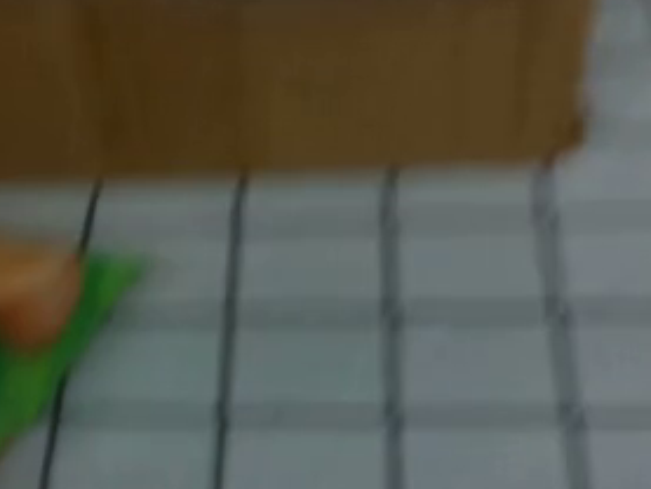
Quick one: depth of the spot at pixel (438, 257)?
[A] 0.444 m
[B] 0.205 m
A
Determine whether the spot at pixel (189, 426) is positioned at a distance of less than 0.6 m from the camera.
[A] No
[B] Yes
B
